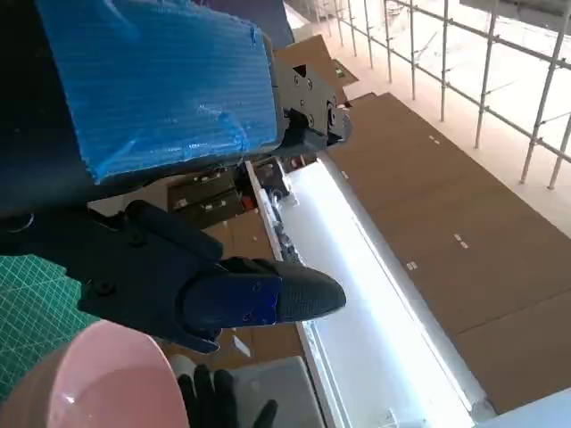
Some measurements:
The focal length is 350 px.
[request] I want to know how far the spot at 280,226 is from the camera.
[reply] 3.121 m
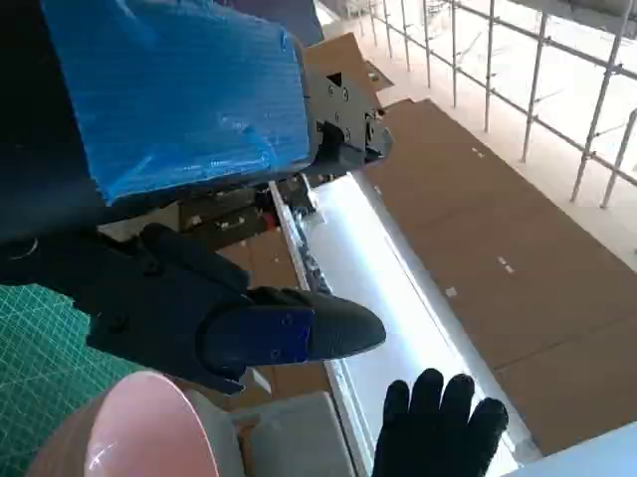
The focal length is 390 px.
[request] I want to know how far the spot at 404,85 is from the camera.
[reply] 4.379 m
